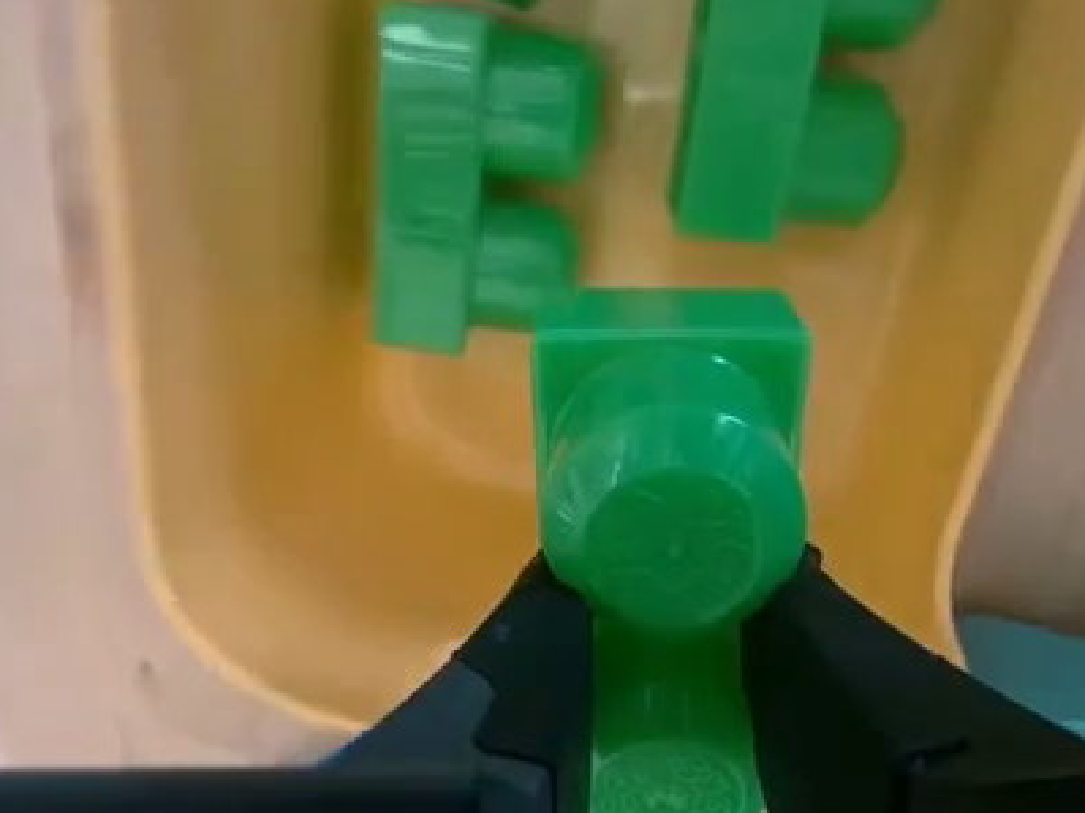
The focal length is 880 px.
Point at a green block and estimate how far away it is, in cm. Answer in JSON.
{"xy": [490, 88], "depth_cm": 16.2}
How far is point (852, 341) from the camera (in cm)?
19.5
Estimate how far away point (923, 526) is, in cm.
16.8
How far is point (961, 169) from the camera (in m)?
0.17
